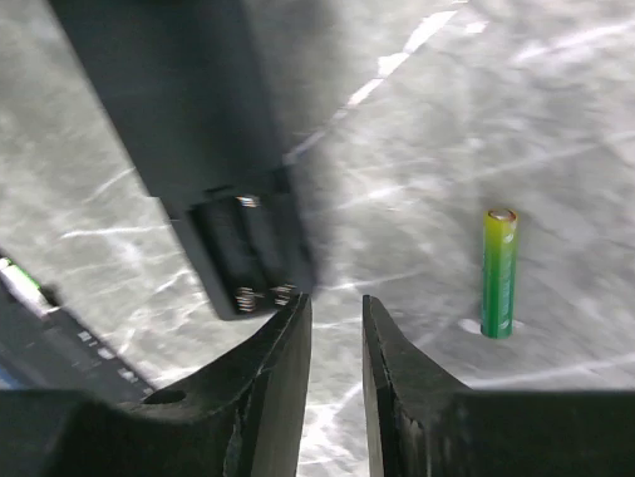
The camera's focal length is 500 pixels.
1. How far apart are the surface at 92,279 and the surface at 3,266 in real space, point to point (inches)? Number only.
1.7
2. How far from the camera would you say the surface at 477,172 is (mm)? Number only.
146
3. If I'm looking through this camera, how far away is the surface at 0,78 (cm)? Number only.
17.7
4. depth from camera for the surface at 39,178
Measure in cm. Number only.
19.1
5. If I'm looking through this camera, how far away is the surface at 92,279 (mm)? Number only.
207
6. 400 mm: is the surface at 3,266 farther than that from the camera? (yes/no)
no
